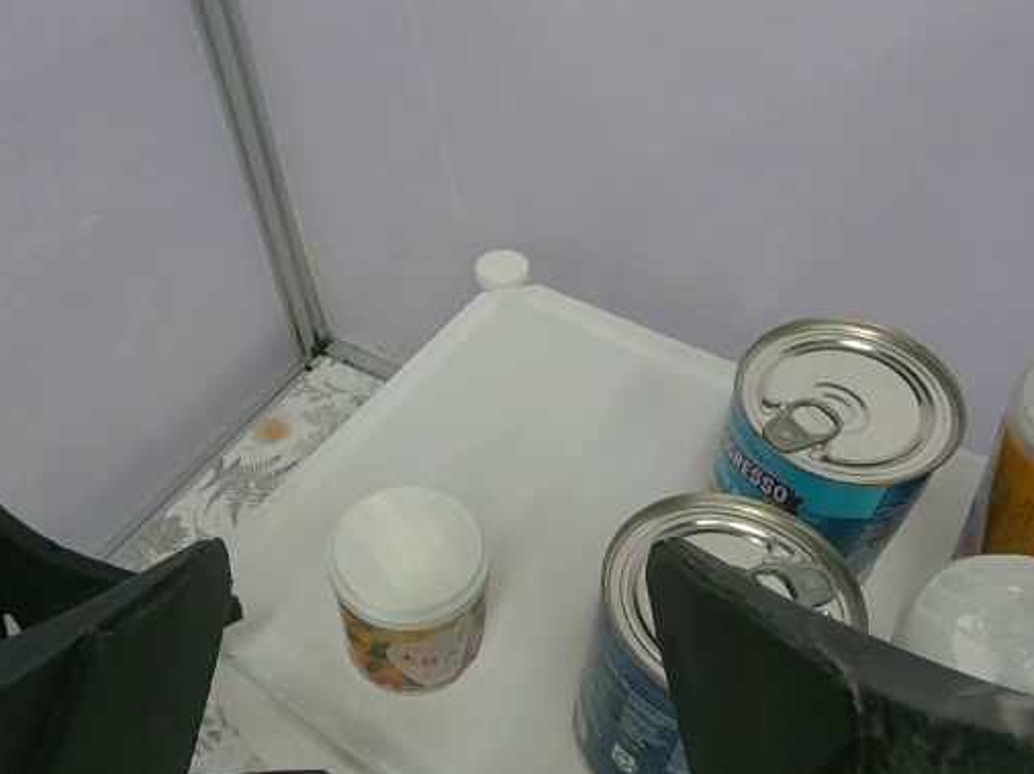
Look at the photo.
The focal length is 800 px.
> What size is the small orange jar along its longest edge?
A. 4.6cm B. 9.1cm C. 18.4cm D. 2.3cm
B.
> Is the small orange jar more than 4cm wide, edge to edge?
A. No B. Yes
B.
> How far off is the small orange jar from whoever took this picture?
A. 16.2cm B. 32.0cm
B.
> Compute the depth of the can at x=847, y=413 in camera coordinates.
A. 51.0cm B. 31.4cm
B.
